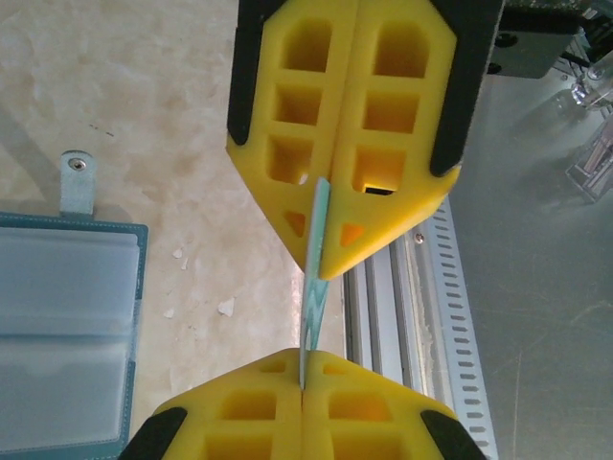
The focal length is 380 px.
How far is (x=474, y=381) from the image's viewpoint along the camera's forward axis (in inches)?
13.58

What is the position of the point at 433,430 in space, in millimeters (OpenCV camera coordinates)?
(21, 31, 58)

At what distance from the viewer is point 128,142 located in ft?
1.05

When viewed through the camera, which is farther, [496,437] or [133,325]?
[496,437]

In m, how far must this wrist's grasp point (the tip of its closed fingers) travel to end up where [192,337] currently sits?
0.20

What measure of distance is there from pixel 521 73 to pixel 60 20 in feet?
1.31

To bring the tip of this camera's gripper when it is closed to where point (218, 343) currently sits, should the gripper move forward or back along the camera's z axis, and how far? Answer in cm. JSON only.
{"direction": "forward", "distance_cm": 18.4}

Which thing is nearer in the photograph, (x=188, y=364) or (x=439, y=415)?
(x=439, y=415)

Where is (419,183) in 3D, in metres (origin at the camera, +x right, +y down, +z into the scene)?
(0.024, -0.010, 0.077)

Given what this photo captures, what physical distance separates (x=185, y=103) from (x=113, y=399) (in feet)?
0.85

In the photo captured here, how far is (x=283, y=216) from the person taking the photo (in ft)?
0.29

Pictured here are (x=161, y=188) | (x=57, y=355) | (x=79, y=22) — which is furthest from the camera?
(x=79, y=22)

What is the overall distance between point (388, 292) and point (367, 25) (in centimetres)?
30.3

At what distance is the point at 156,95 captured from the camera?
1.151 ft

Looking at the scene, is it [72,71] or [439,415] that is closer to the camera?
[439,415]

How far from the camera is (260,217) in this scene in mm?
336

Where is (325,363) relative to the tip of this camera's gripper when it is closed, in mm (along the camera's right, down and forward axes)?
(5, -5, -11)

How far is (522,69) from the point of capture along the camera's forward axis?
0.12m

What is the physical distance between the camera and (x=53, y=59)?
32.7 centimetres

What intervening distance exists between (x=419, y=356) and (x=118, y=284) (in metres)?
0.26

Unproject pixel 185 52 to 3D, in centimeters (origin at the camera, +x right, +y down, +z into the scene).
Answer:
(-11.9, -18.7, 38.6)

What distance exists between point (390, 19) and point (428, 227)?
1.166 ft

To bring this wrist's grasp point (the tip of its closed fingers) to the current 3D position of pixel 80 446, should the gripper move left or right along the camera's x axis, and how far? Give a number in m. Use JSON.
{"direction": "left", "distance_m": 0.130}

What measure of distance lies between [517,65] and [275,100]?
0.08 metres

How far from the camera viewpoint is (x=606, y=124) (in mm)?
532

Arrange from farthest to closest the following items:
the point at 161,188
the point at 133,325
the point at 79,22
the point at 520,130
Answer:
the point at 520,130, the point at 79,22, the point at 161,188, the point at 133,325

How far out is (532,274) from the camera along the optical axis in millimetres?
435
